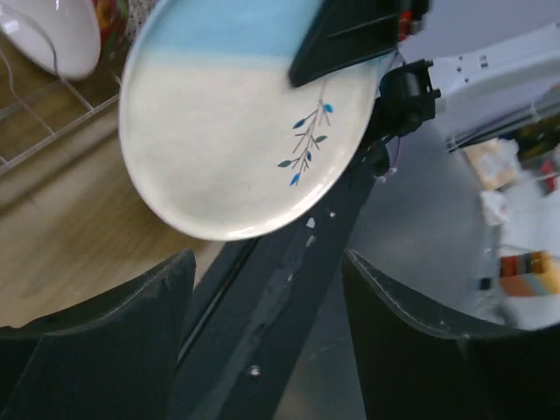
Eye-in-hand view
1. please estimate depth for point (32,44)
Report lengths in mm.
~273 mm
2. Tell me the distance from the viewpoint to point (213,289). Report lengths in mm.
~360 mm
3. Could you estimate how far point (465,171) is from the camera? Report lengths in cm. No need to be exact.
~86 cm
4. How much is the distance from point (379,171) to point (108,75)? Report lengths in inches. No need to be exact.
~17 in
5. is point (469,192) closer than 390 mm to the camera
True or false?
false
